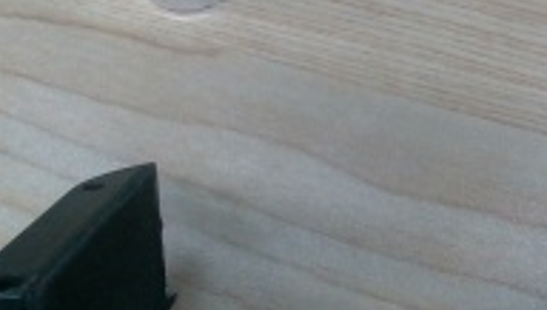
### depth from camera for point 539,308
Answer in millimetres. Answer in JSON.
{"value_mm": 99}

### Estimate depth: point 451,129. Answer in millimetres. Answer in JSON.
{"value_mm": 116}

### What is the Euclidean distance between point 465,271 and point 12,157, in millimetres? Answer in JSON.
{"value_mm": 87}

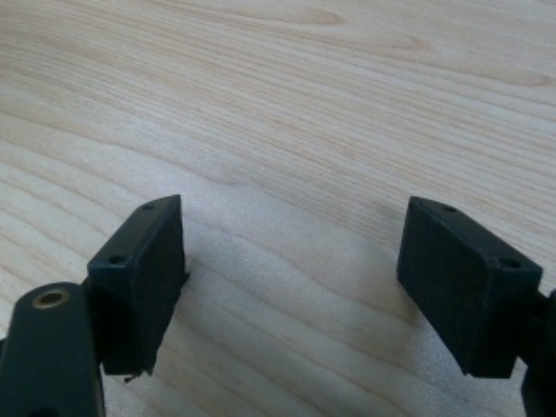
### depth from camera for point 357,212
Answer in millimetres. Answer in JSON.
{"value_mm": 121}

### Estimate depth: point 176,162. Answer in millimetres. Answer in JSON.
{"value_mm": 127}

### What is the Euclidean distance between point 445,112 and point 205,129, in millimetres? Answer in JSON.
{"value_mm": 88}

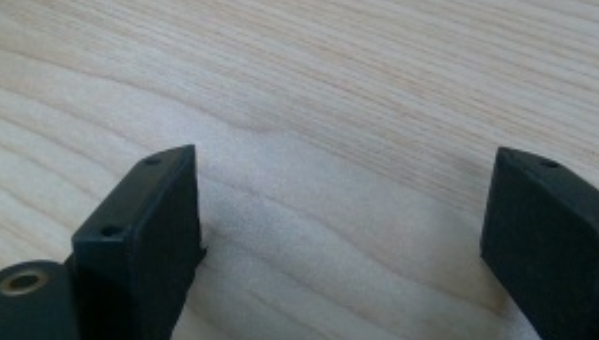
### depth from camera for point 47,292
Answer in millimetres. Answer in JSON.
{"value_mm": 61}

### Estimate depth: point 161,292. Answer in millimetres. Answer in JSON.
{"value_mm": 74}

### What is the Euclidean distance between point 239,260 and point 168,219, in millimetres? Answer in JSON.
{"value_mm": 34}

